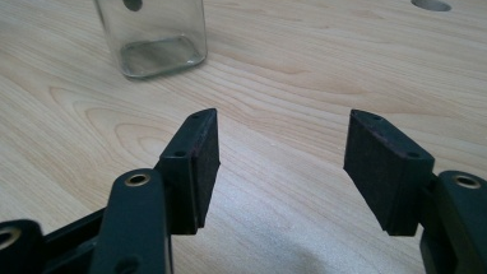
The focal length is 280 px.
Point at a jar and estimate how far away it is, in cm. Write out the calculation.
Pixel: (151, 22)
Edges: (103, 24), (204, 16)
Apparent size = sqrt((204 - 103)^2 + (24 - 16)^2) = 101 px
True size ≈ 7.0 cm
Distance = focal length * true size / apparent size = 280 * 7.0 / 101 = 19.4 cm
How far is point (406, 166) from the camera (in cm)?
7.0
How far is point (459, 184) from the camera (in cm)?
6.5
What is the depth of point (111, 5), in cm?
17.7
